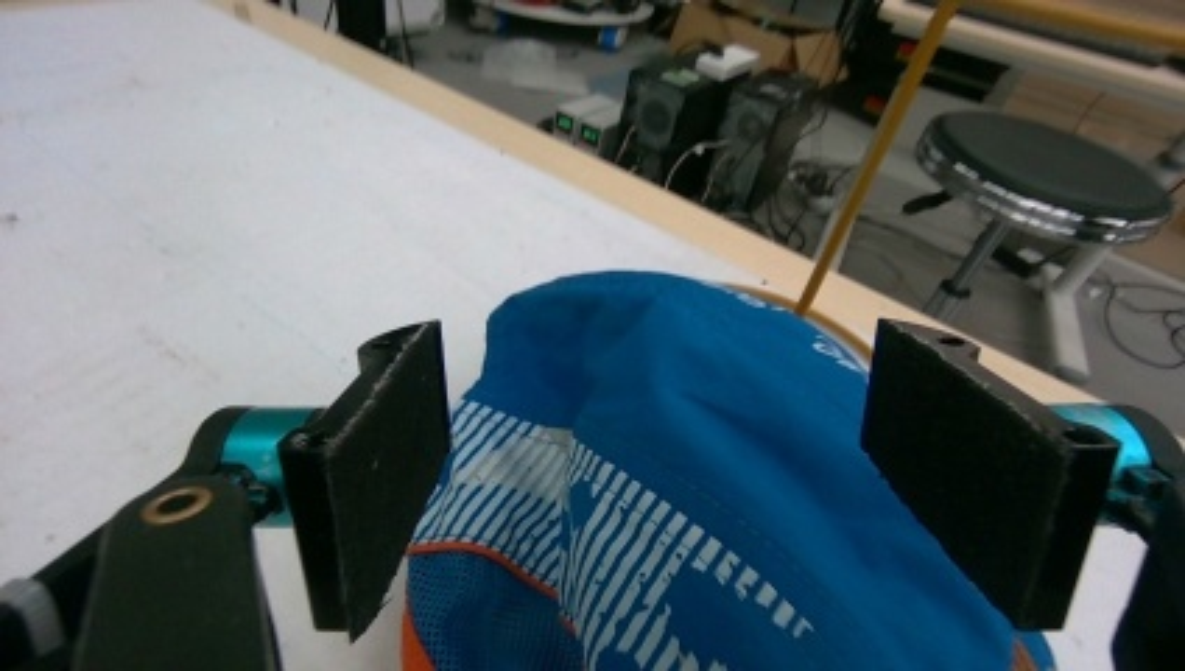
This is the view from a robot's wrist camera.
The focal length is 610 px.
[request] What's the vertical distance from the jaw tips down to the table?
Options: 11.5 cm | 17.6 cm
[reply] 11.5 cm
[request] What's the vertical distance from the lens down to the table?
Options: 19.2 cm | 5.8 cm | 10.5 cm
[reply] 19.2 cm
